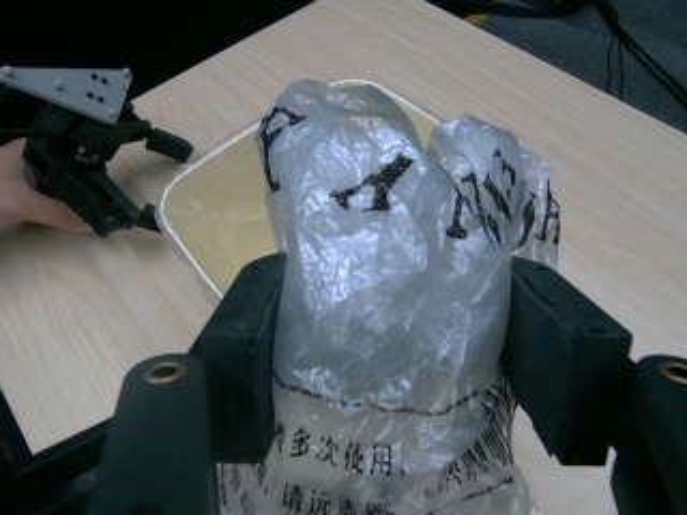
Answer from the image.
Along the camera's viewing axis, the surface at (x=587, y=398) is 0.071 metres out.
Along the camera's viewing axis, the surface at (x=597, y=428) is 0.073 metres out.
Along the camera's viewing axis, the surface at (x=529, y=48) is 1.530 metres out.
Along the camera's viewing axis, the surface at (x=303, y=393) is 0.081 metres out.
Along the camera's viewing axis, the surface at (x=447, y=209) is 0.088 metres out.
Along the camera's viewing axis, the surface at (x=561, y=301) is 0.079 metres out.
